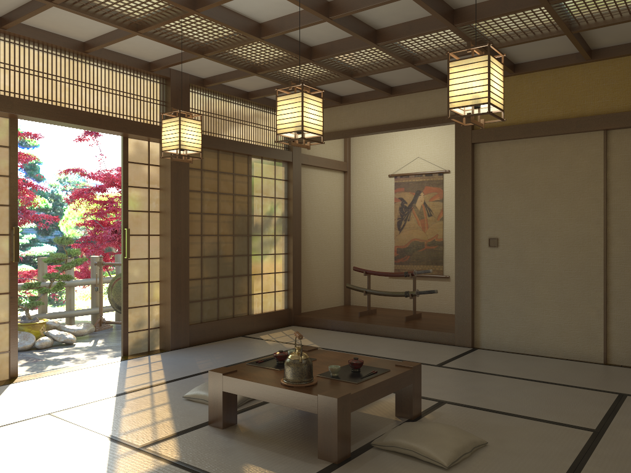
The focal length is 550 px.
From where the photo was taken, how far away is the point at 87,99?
16.8 ft

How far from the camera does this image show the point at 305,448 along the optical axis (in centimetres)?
311

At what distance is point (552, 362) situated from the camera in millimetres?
5231

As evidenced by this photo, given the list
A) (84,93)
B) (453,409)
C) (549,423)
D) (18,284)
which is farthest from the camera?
(18,284)

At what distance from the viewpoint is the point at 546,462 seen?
2.92m

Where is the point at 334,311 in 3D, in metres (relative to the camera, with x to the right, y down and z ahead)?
(0.28, 1.08, 7.79)

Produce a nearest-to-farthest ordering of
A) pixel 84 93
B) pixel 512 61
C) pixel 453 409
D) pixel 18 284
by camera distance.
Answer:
pixel 453 409
pixel 84 93
pixel 512 61
pixel 18 284

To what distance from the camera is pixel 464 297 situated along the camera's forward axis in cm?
597

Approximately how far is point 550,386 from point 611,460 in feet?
4.85

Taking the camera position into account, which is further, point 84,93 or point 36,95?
point 84,93

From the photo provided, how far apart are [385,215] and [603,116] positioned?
11.7ft

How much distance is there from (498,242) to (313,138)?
2.80 meters

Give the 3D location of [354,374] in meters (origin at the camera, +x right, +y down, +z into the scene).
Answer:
(0.24, 0.86, 3.41)

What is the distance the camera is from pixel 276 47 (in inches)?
193

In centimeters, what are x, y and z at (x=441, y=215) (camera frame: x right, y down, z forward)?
(176, -29, 764)

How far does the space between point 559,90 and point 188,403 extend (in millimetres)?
4548

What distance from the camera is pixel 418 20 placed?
4573 millimetres

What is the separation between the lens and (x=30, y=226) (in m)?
10.8

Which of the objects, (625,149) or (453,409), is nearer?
(453,409)

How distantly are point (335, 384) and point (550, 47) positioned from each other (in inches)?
153

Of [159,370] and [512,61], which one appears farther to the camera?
[512,61]

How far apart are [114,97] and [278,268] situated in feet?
10.0

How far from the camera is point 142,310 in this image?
5.75 m
